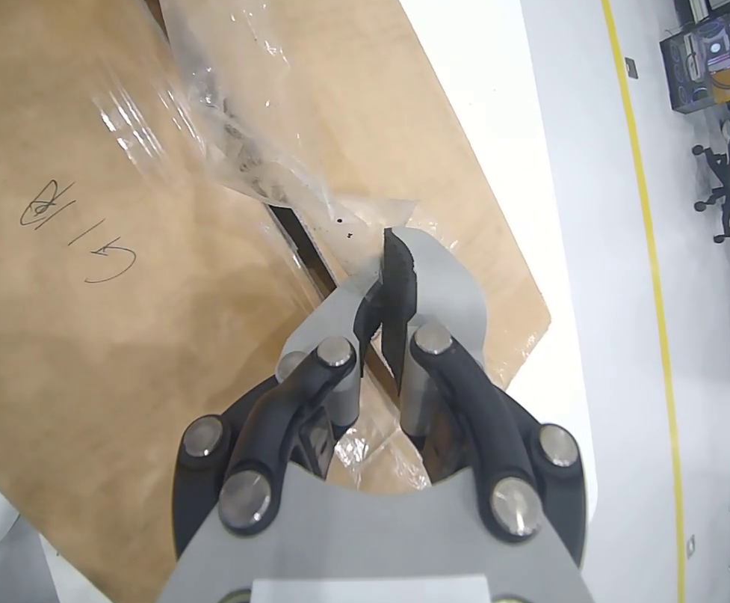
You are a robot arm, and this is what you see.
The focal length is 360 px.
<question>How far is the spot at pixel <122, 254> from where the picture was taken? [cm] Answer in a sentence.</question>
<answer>Its depth is about 12.3cm.</answer>
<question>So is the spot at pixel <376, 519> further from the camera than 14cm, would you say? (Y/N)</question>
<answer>N</answer>
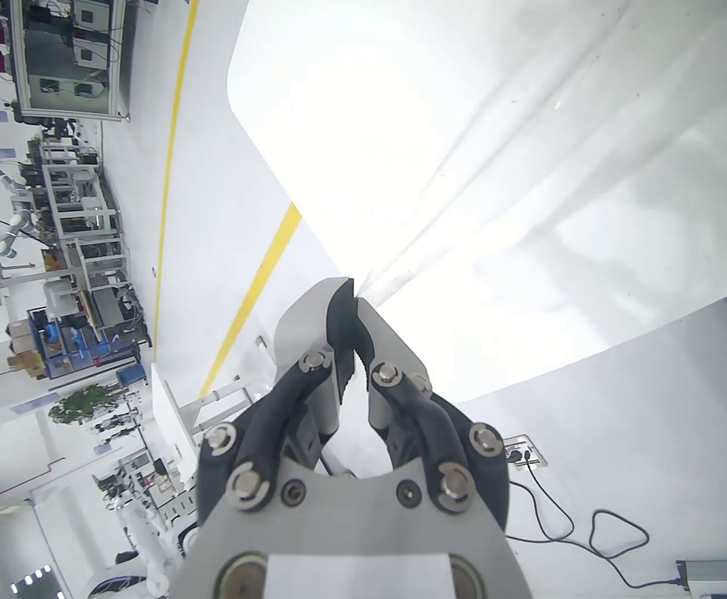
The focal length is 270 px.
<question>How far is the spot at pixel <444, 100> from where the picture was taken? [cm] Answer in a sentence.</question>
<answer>Its depth is about 23.0cm.</answer>
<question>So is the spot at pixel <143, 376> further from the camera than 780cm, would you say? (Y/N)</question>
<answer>N</answer>
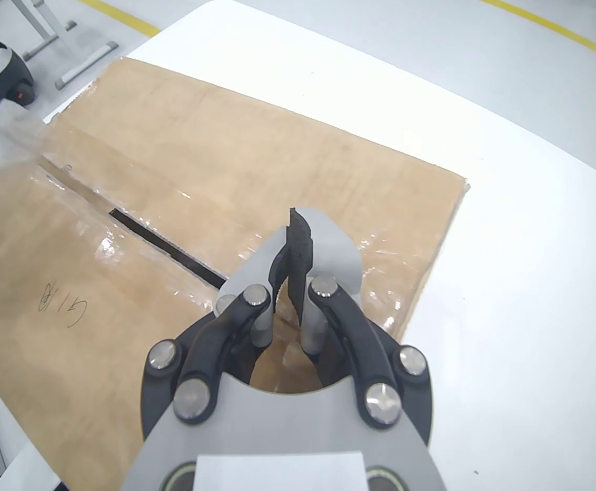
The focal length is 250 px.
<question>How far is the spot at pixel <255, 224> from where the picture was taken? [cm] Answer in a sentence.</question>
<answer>Its depth is about 14.2cm.</answer>
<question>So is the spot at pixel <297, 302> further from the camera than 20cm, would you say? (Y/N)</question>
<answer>N</answer>
